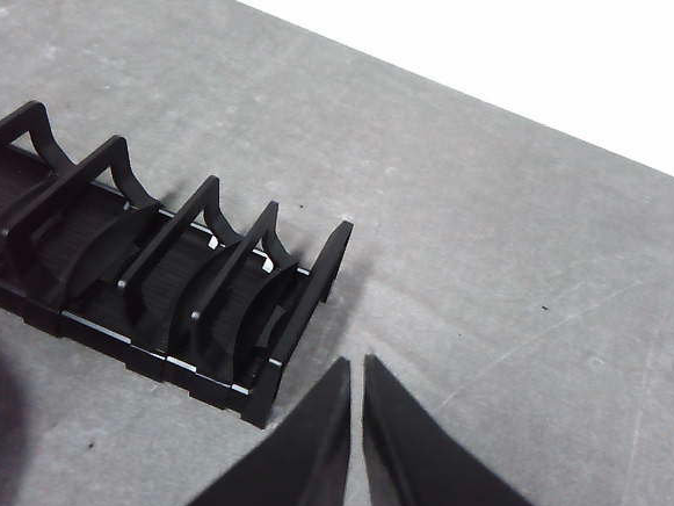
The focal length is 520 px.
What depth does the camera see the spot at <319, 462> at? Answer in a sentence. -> In this image, the depth of the spot at <319, 462> is roughly 7.9 cm.
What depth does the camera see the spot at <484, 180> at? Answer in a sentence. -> In this image, the depth of the spot at <484, 180> is roughly 53.9 cm.
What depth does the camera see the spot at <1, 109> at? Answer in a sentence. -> In this image, the depth of the spot at <1, 109> is roughly 45.1 cm.
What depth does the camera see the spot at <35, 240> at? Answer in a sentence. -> In this image, the depth of the spot at <35, 240> is roughly 34.5 cm.
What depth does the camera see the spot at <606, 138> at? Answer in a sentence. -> In this image, the depth of the spot at <606, 138> is roughly 62.4 cm.
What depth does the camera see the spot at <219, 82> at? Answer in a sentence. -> In this image, the depth of the spot at <219, 82> is roughly 54.6 cm.
